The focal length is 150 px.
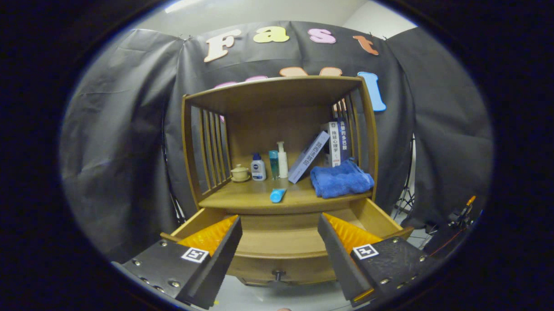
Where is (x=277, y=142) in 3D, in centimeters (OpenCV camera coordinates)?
(0.1, -6.6, 67.4)

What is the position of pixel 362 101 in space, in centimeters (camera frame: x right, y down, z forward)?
(26.1, -19.6, 37.4)

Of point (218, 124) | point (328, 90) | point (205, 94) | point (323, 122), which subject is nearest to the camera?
point (205, 94)

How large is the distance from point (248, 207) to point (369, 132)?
0.425m

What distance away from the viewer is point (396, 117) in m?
0.675

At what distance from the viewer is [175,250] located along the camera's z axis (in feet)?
0.185

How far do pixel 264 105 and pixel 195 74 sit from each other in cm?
58.9

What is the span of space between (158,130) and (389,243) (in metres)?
0.948

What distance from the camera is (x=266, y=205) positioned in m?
0.385

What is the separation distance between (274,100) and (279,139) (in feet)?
0.786

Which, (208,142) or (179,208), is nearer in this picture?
(208,142)

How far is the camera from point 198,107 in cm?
47.3

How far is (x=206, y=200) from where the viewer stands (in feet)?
1.416

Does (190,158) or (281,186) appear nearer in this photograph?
(190,158)

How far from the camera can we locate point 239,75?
0.730m

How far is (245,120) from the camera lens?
0.730m

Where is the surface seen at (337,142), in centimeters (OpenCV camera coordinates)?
(23.0, -5.8, 53.6)

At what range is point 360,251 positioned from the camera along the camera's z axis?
2.36 inches

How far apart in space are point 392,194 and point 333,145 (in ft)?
2.263

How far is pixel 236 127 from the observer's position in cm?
73.5

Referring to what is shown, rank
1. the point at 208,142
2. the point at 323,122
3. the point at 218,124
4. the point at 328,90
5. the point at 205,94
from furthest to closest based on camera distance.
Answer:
the point at 323,122 → the point at 218,124 → the point at 208,142 → the point at 328,90 → the point at 205,94

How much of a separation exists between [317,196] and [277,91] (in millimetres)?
408

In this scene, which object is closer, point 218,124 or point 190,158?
point 190,158
